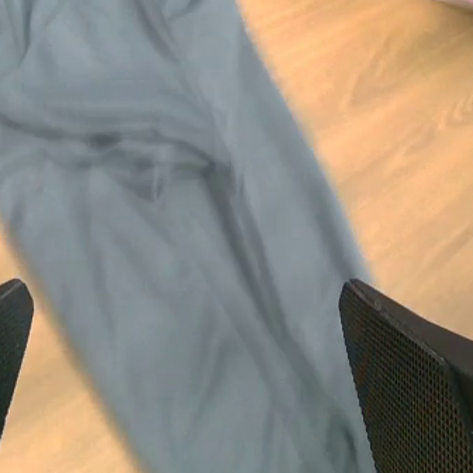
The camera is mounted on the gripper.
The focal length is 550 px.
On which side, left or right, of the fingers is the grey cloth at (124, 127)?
left
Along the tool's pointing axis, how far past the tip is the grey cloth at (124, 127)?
20.2 cm
